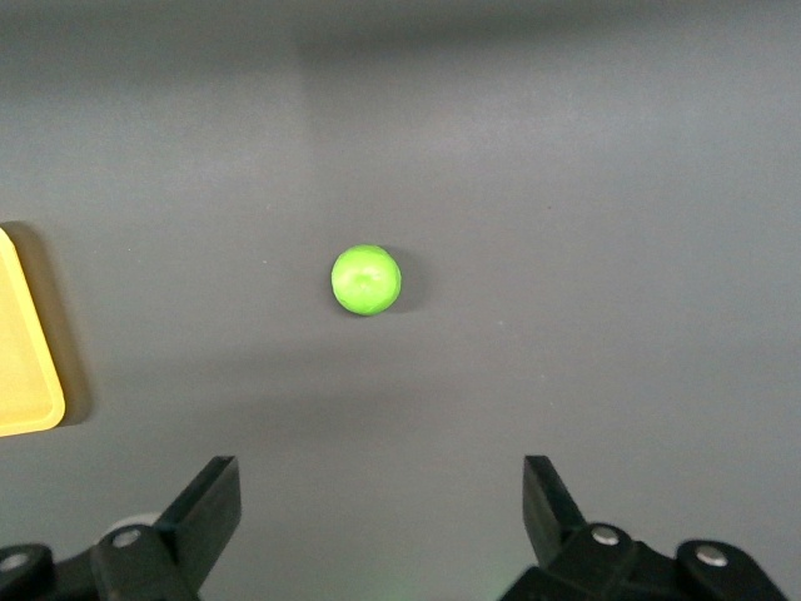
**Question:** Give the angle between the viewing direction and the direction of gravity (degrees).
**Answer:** approximately 12 deg

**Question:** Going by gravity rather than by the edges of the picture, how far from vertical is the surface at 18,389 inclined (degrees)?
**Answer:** approximately 89 deg

